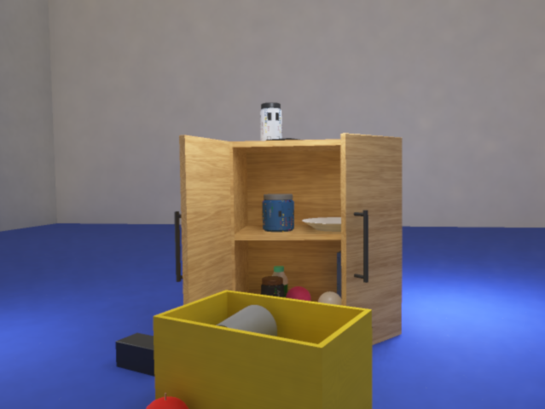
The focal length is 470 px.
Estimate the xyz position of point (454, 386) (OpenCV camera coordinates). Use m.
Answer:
(0.337, 0.338, 0.870)

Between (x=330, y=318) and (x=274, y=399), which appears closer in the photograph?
(x=274, y=399)

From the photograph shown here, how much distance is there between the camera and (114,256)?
2402mm

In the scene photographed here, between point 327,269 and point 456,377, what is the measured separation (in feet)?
1.868

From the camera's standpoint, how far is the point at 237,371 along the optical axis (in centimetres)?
68.1

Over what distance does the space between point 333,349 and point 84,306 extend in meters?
1.066

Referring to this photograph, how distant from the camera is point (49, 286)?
1.744 m

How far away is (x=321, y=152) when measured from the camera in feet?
4.614

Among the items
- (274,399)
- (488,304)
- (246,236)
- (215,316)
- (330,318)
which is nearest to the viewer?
(274,399)

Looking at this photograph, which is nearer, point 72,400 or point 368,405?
point 368,405

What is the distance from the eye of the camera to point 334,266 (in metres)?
1.423

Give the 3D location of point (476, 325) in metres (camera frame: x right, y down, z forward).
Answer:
(0.529, 0.316, 1.217)

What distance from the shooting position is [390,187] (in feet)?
3.624

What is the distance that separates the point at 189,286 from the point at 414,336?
561 millimetres

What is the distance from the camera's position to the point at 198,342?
71.5cm

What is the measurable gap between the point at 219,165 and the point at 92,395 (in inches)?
21.91

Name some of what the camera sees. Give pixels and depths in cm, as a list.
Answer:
- jar (270, 121): 131.0 cm

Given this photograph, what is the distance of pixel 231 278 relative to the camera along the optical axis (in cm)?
119.0
